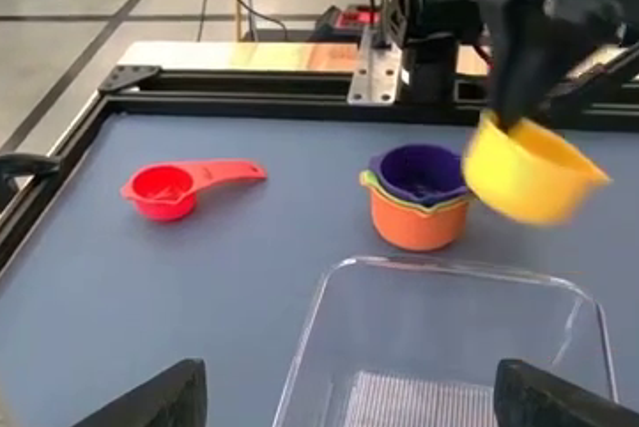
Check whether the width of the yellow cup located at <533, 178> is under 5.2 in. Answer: yes
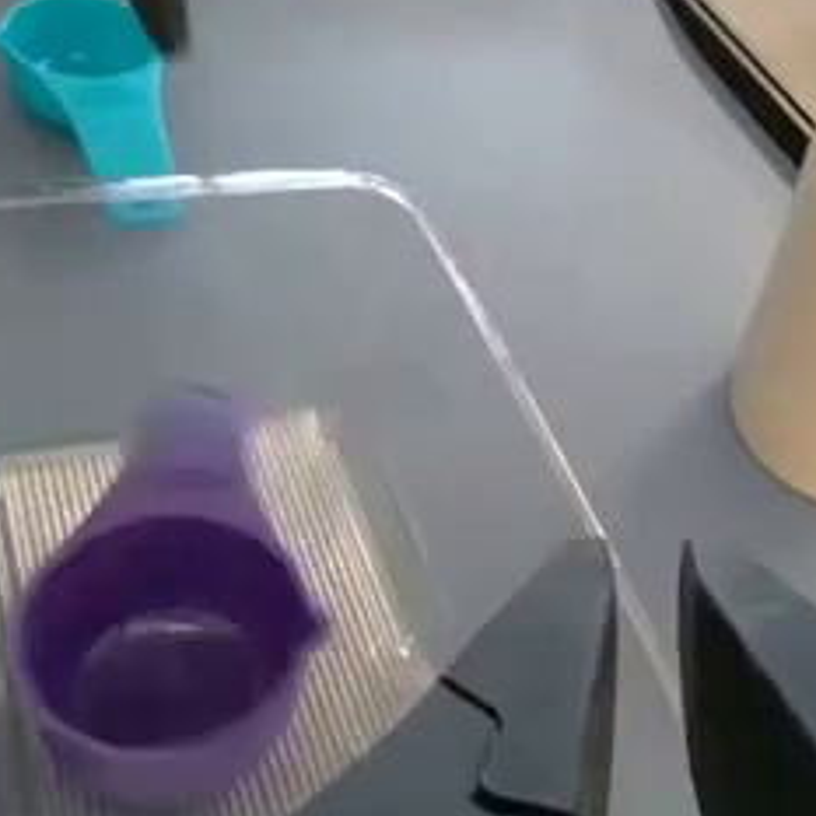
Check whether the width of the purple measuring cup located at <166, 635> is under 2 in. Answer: no
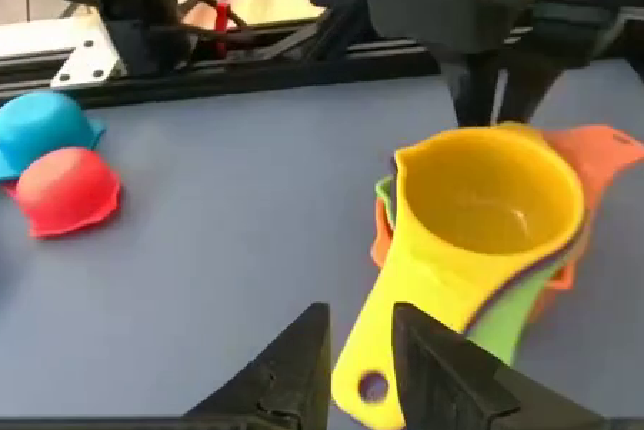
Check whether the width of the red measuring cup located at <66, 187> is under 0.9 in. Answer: no
